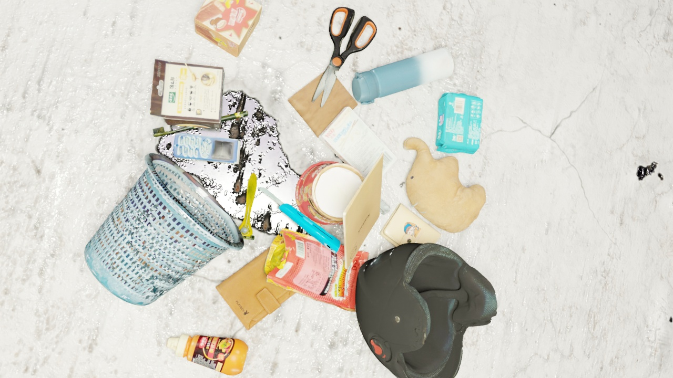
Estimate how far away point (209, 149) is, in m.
0.925
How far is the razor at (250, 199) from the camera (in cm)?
95.1
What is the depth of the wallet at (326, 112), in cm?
100.0
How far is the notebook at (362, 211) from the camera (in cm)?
90.5
